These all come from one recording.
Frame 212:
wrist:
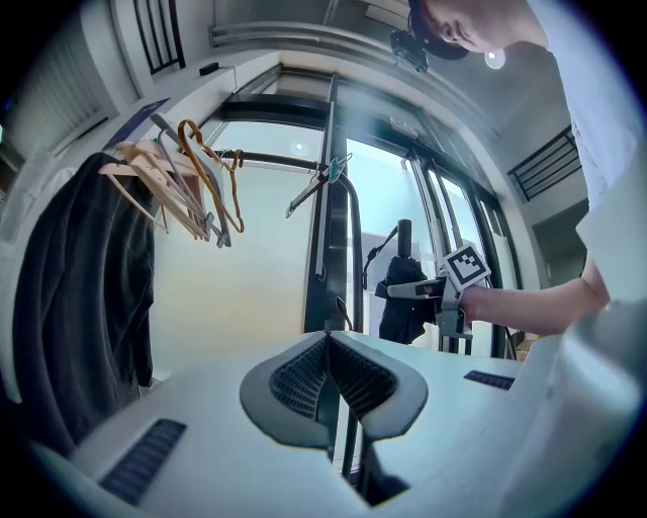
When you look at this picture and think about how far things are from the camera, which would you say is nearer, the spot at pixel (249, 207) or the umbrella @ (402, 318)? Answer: umbrella @ (402, 318)
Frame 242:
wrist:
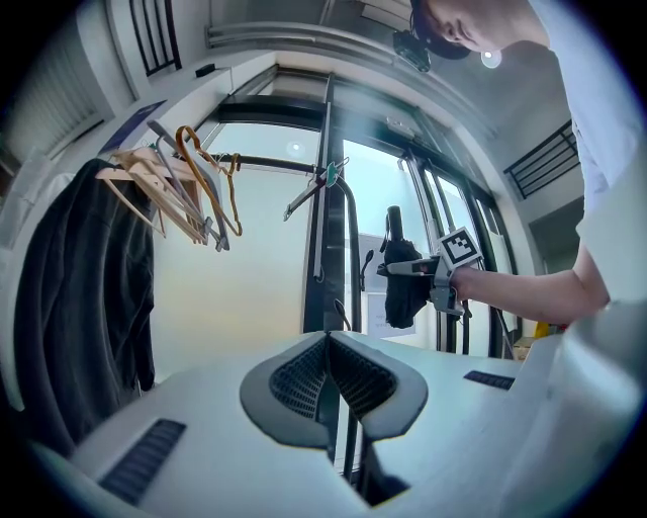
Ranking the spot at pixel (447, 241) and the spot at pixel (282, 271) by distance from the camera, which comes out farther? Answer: spot at pixel (282, 271)
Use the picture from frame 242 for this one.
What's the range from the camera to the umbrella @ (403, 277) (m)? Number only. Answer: 0.303
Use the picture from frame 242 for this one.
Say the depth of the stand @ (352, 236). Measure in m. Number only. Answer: 0.397
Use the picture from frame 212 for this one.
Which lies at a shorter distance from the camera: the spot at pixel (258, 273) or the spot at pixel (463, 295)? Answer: spot at pixel (463, 295)
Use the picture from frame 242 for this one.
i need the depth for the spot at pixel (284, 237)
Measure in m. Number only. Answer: 0.679
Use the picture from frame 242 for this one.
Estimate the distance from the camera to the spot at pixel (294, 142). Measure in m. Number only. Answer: 0.936
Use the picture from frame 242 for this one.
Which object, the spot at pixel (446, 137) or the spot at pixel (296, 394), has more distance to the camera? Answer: spot at pixel (446, 137)
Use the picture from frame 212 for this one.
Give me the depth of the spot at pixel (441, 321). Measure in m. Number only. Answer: 0.219
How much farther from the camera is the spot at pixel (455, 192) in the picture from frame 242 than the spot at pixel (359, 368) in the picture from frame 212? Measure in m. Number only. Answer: 1.141
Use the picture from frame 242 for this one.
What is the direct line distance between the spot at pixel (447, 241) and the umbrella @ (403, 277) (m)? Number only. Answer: 0.114
